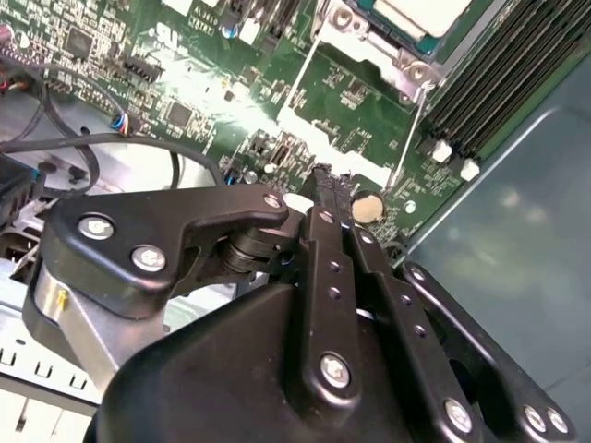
<question>Which is further off, the point at <429, 396> or the point at <438, 204>?</question>
<answer>the point at <438, 204></answer>
<question>Estimate the depth separation of the point at <430, 192> relative to the point at <560, 99>. Report lengths in centimeters.</question>
<answer>4.0 cm</answer>
<question>camera to the point at <220, 125> distance pls
Report lengths in centimeters.</question>
<answer>20.6 cm</answer>
